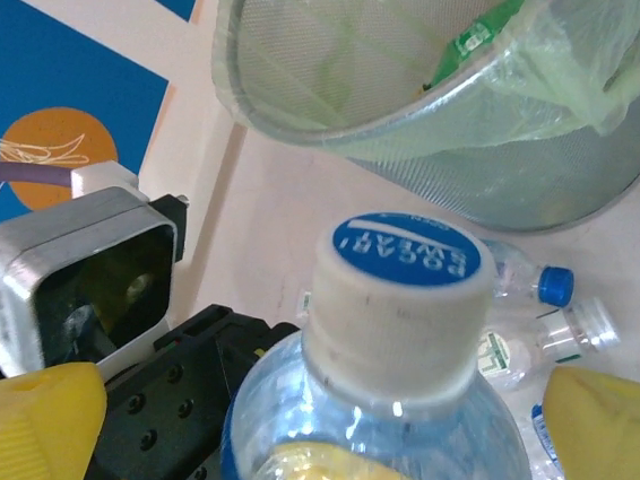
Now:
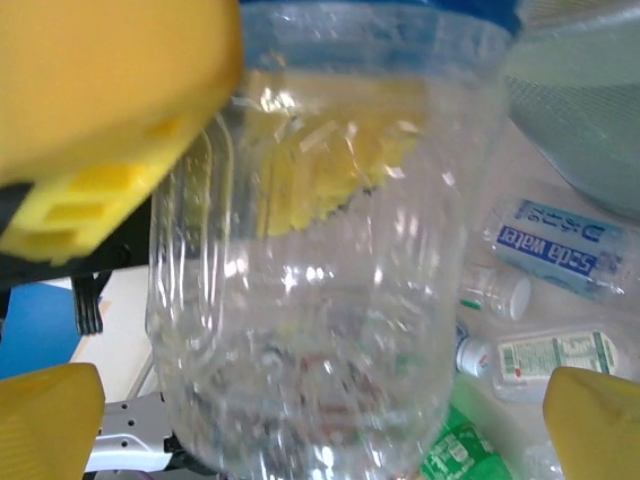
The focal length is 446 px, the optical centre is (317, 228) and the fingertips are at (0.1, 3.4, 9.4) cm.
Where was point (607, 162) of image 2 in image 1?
[458, 197]
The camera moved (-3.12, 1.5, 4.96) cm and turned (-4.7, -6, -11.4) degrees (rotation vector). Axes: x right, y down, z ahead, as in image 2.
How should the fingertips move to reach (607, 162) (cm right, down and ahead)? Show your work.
Match in image 1: (458, 197)
Lens distortion: small
Without the rotation = (458, 197) rotated by (4.7, 6, 11.4) degrees = (520, 193)
Parallax in x = 520 - 607 = -87 px
Pixels from centre = 520 - 317 = 203 px
Depth = (focal length * move right - pixels from centre * move ahead) / parallax = (446 * (-3.12) - 203 * 4.96) / (-87) = (-1391.52 - 1006.88) / (-87) = -2398.4 / (-87) = 27.6 cm
Right of the camera ≈ 18.2 cm
Down from the camera ≈ -4.1 cm
Offset = (right, down, depth) - fingertips = (18.2, -4.1, 27.6) - (0.1, 3.4, 9.4) = (18.1, -7.5, 18.2) cm
If I closed now, would that point be between the fingertips? no
